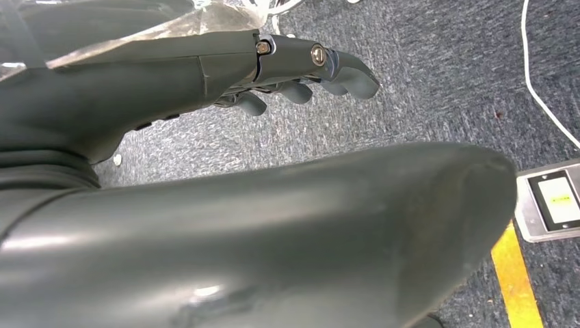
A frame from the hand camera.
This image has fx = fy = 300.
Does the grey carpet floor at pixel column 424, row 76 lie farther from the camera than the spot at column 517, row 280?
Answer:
Yes.
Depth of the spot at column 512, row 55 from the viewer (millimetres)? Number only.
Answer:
547
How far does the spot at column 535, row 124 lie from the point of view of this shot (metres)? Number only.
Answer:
0.515
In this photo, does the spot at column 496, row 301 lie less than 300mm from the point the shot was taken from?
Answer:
No.
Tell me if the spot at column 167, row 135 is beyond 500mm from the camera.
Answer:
Yes.
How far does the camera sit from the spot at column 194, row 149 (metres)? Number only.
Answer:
1.011
